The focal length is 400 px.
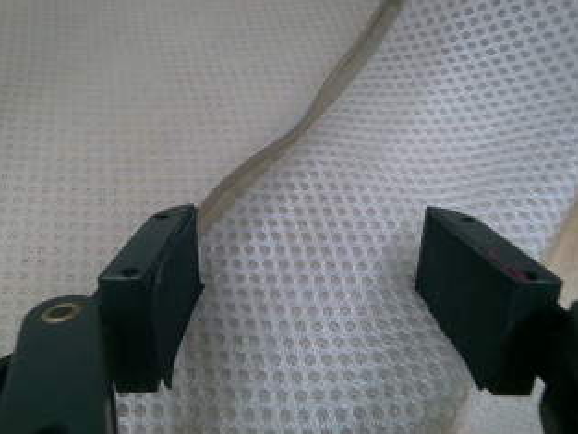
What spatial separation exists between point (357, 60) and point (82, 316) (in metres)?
0.13

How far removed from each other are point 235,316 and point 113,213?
1.65 inches

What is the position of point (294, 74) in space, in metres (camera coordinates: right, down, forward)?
(0.002, -0.052, 0.146)

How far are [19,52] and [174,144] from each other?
0.07 meters

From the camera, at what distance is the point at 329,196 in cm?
10.2

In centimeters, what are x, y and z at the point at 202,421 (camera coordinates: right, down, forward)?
(-1.7, 4.0, 7.7)

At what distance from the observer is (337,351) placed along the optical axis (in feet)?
0.28

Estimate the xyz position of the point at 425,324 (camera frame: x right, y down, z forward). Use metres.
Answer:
(0.030, 0.023, 0.088)

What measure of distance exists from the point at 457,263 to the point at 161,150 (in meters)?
0.10

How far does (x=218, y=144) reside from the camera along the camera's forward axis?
0.429 feet

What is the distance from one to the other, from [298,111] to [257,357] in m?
0.08

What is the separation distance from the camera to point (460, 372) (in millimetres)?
83

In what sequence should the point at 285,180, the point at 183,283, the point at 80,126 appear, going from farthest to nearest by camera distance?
the point at 80,126
the point at 285,180
the point at 183,283

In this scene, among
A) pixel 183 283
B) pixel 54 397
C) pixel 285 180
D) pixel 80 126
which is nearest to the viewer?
pixel 54 397

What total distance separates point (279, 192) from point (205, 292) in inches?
1.21

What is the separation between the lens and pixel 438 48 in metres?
0.14

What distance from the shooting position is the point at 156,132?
0.13 metres

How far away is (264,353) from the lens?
8.3cm

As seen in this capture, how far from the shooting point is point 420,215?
0.10m

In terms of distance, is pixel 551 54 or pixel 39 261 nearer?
pixel 39 261

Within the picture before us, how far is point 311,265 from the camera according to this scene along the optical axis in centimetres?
9.4

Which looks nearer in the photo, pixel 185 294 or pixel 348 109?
pixel 185 294

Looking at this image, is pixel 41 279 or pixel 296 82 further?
pixel 296 82
